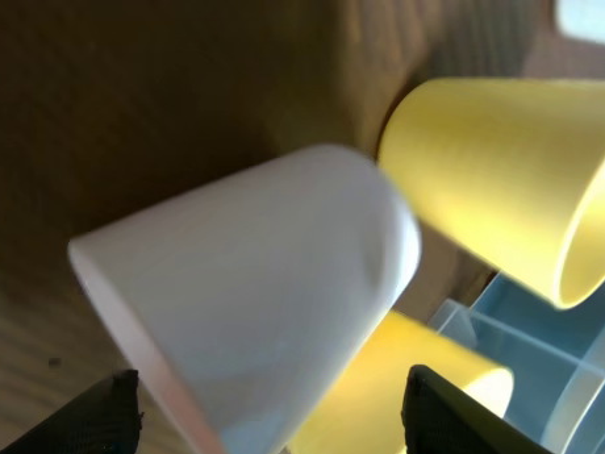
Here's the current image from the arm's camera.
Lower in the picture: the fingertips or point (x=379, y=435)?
Point (x=379, y=435)

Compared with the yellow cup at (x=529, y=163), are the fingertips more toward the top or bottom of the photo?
Bottom

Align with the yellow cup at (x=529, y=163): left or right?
Right

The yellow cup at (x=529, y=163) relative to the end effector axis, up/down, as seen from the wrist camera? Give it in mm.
Up 36 millimeters

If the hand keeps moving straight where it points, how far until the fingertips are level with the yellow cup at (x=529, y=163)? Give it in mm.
Roughly 54 millimeters

